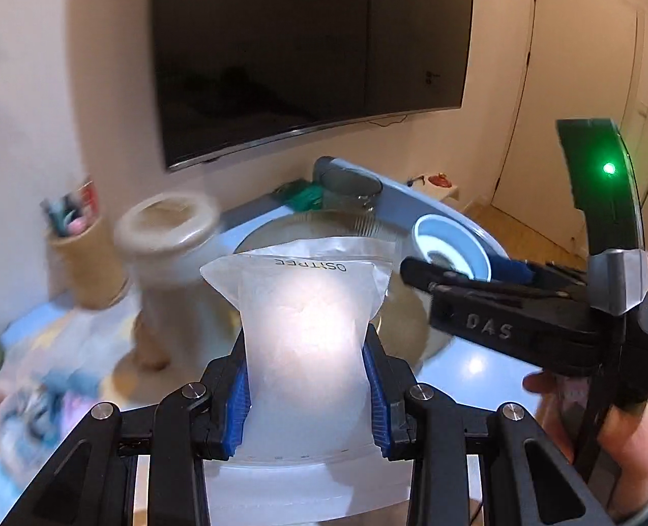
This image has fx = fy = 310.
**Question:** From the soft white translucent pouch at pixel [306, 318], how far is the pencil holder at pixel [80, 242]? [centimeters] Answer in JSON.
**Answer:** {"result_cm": 32.4}

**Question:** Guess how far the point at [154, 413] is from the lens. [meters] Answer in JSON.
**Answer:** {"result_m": 0.065}

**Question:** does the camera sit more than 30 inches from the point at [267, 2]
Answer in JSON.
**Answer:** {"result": false}

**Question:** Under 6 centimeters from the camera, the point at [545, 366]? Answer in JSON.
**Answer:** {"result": false}

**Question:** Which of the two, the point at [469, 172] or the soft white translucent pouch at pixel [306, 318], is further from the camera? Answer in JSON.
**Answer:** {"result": "point at [469, 172]"}

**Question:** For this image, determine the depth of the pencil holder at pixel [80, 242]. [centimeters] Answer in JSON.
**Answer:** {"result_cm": 28.1}

